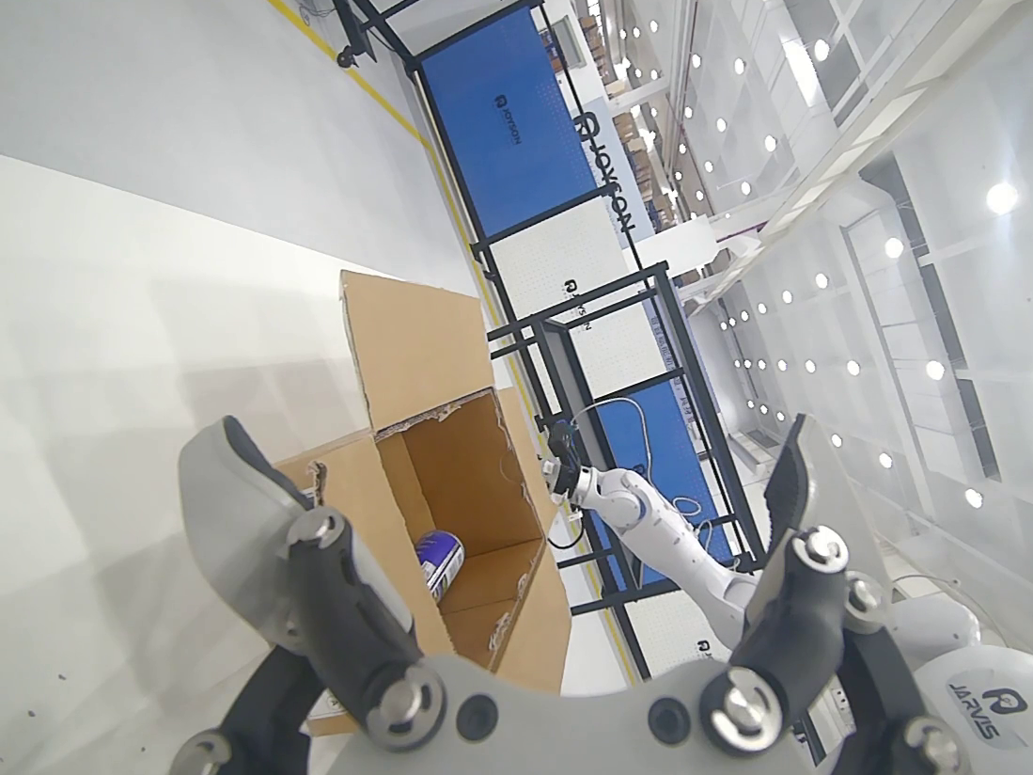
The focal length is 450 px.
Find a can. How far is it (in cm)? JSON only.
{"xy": [438, 558], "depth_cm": 53.0}
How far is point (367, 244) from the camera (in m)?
2.00
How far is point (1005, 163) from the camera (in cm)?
352.7
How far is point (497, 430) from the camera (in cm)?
62.8
